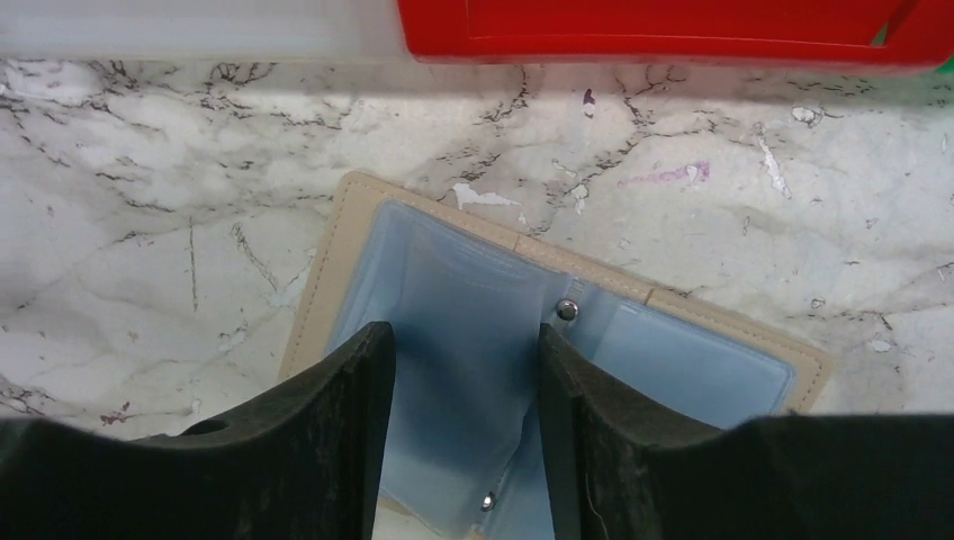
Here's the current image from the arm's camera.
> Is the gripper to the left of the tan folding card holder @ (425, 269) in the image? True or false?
False.
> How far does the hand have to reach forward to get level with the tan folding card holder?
19 millimetres.
